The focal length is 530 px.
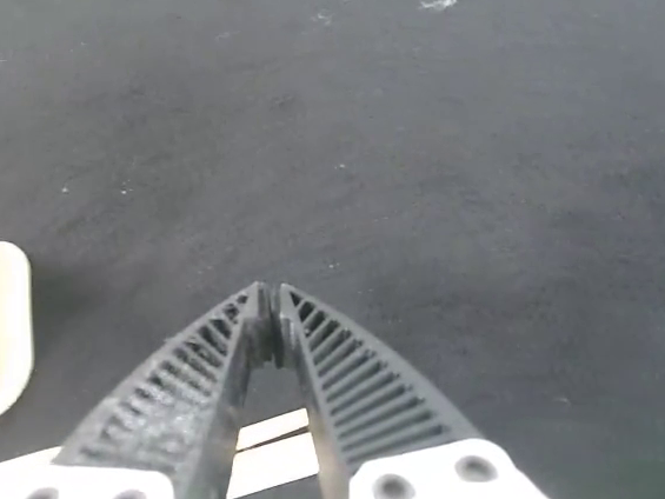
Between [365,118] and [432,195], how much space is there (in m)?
0.05

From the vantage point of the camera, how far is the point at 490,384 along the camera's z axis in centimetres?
16.8

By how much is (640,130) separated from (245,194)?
15.1 cm

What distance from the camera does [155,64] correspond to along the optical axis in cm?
25.3

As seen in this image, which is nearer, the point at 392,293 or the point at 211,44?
the point at 392,293

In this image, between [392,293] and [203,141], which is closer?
[392,293]

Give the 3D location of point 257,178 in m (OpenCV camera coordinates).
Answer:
(-0.030, -0.029, 0.214)

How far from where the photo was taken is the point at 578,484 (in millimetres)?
153

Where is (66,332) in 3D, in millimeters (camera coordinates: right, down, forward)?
(-97, 30, 193)

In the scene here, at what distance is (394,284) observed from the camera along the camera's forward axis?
0.19m

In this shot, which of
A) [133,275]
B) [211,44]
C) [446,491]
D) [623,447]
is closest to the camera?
[446,491]

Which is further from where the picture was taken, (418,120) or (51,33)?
(51,33)

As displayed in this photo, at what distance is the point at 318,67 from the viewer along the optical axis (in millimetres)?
238

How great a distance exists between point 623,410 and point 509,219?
0.07 m

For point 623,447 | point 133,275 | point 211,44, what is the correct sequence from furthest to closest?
1. point 211,44
2. point 133,275
3. point 623,447

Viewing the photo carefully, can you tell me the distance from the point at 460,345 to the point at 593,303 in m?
0.04

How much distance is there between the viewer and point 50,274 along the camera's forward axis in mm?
205

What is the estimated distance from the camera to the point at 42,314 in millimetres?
198

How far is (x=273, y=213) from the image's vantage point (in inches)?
8.09

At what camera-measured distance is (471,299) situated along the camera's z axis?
0.593 feet

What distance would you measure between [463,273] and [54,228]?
0.16 metres

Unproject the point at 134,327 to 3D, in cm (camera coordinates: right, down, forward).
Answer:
(-7.1, 2.8, 19.1)

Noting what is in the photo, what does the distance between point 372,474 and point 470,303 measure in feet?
0.36
